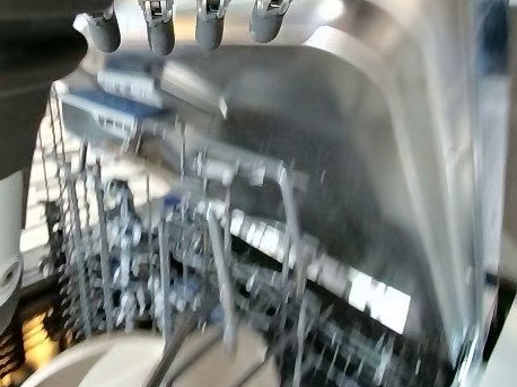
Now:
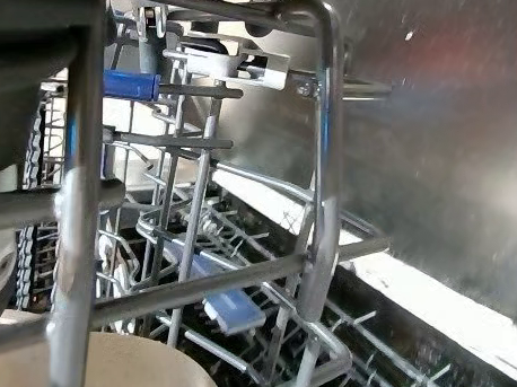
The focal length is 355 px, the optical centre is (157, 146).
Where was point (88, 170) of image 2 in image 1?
moved
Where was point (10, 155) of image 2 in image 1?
on the gripper
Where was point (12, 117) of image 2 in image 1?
on the gripper
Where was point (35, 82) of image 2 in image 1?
on the gripper
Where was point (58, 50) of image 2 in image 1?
on the gripper
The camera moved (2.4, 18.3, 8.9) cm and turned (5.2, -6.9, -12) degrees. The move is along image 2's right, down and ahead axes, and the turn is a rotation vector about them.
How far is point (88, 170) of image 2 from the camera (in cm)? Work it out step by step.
In image 1: it moved, so can't triangulate
Estimated depth: about 7.5 cm
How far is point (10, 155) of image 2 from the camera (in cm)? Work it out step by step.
In image 1: it moves with the camera, so can't triangulate
Estimated depth: about 7.7 cm
